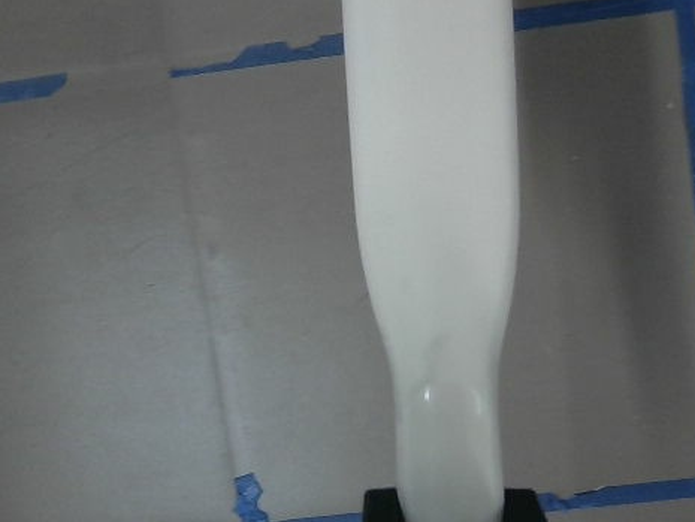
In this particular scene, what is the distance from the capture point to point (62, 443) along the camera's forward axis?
0.37 meters

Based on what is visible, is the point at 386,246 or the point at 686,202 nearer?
the point at 386,246

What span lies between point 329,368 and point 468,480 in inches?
7.95

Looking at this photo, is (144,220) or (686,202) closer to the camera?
(686,202)

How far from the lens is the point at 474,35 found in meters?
0.15

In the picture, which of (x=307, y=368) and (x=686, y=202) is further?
(x=307, y=368)

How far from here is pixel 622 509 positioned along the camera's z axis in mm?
321

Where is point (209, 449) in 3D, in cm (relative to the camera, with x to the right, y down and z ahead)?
(-6.9, 9.5, 35.3)

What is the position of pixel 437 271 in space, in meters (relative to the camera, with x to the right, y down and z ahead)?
(0.019, 0.002, 0.147)

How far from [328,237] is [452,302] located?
0.19 metres

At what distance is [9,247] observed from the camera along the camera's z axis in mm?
364

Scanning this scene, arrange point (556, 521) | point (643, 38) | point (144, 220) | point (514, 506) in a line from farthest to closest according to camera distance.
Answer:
point (144, 220), point (556, 521), point (643, 38), point (514, 506)

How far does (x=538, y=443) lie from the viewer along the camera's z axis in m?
0.33

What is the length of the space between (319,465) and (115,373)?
4.45 inches

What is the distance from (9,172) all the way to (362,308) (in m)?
0.19

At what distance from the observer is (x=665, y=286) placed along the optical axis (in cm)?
31.1

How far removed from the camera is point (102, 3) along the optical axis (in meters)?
0.35

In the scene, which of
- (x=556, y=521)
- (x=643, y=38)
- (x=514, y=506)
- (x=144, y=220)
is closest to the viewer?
(x=514, y=506)

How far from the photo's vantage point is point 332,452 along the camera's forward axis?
34.1cm

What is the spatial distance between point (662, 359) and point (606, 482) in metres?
0.07

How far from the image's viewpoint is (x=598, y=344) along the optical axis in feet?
1.04

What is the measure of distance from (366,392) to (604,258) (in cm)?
12.9

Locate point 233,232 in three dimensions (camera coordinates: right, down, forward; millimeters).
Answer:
(-55, -14, 343)
